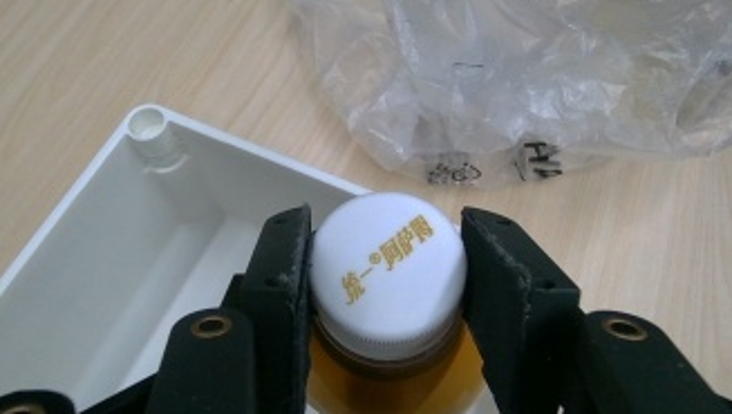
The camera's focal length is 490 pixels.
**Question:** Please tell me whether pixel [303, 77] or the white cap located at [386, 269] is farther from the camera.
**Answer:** pixel [303, 77]

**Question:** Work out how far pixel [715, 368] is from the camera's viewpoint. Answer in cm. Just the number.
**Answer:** 25

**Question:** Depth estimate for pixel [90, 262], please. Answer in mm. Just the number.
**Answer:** 211

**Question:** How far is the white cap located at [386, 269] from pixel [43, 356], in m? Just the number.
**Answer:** 0.19

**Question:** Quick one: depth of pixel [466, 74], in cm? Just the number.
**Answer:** 24

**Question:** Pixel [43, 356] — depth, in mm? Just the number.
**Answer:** 203

